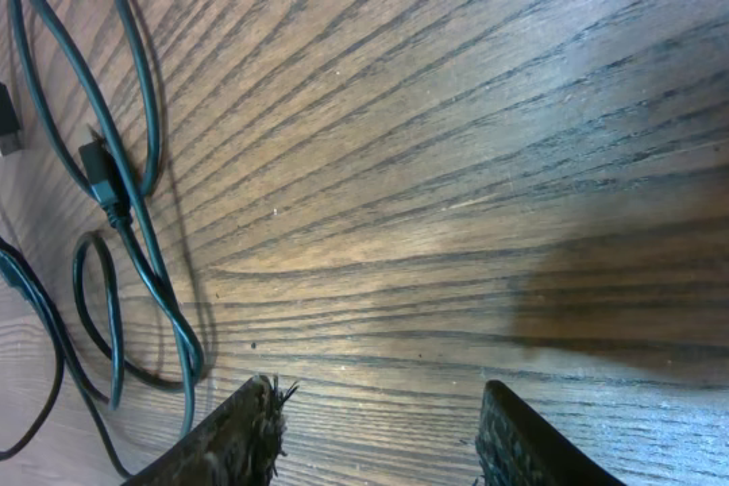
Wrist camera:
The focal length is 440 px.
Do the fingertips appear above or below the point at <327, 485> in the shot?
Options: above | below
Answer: above
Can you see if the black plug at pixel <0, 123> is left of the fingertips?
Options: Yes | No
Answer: Yes
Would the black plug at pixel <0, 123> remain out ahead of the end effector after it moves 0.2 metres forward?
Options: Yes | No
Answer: No
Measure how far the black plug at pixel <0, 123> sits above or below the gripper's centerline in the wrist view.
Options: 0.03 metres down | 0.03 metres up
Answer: 0.03 metres up
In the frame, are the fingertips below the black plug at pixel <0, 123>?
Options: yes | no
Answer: yes
